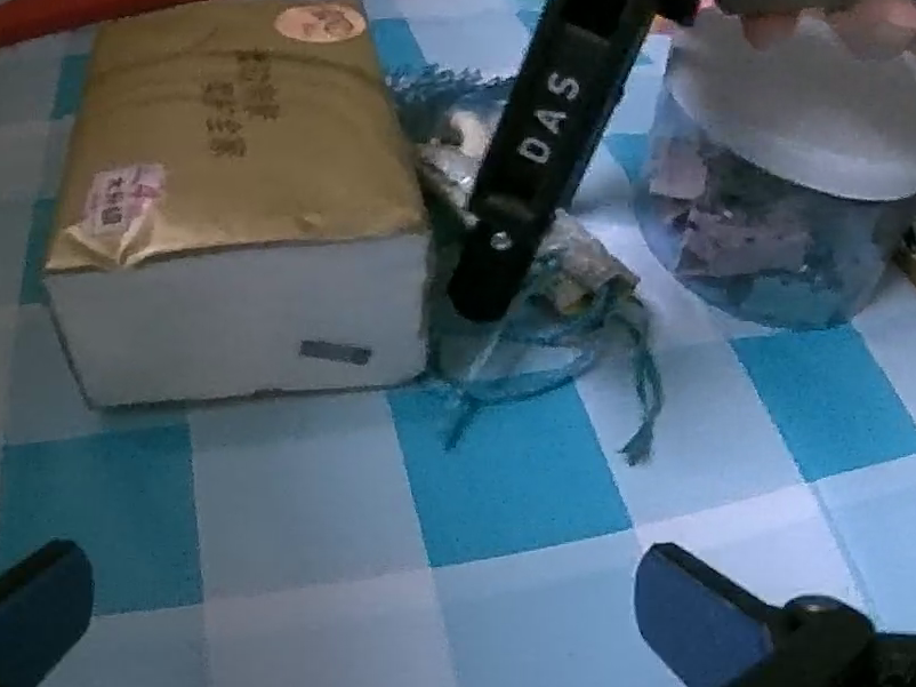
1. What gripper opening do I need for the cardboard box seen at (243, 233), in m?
0.089 meters.
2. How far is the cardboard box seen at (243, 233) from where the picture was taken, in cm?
19.4 centimeters.
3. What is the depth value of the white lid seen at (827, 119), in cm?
21.5 centimeters.
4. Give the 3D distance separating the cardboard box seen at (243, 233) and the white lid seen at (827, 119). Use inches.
6.6 inches.
